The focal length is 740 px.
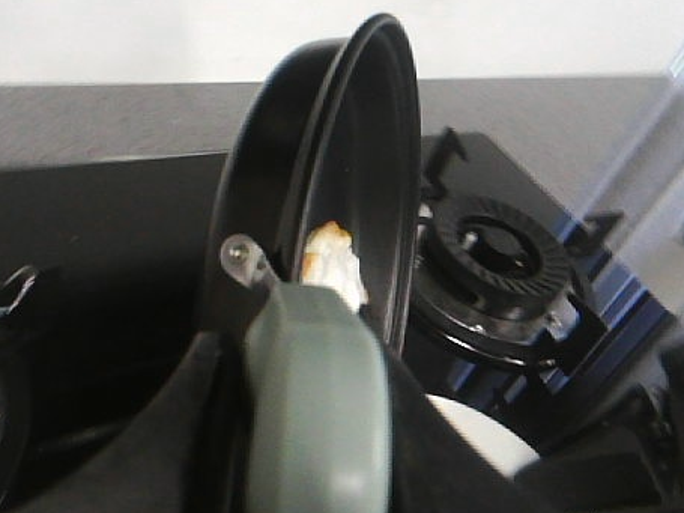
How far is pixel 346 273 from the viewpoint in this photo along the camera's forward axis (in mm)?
234

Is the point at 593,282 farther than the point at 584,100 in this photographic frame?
No

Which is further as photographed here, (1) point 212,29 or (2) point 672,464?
(1) point 212,29

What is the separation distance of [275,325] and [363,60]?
5.80 inches

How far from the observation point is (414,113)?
0.262 m

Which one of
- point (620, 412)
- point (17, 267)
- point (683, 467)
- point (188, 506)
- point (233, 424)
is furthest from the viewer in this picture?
point (17, 267)

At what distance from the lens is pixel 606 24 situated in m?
0.897

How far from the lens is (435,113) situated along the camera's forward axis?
0.758 meters

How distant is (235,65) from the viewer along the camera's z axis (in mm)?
651

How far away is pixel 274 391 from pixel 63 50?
536 mm

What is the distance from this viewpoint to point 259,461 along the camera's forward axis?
86mm

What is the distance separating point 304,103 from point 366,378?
0.086m

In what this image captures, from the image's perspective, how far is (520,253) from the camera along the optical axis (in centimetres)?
56.0

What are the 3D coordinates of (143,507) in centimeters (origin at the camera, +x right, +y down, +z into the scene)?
(-1.8, 2.2, 6.7)

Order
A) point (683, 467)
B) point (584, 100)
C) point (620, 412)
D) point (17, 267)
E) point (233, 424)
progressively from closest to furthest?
point (233, 424), point (683, 467), point (620, 412), point (17, 267), point (584, 100)

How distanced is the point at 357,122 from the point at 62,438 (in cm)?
22.9

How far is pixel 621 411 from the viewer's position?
352 millimetres

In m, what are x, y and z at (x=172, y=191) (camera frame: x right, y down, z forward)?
(-0.124, -0.047, 0.530)

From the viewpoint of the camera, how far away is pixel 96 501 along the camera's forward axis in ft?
0.220

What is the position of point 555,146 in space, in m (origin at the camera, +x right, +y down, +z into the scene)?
(0.227, -0.118, 0.798)

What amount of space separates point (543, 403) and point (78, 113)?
39.9 centimetres

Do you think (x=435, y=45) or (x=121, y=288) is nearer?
(x=121, y=288)

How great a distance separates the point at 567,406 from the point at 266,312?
42.6cm
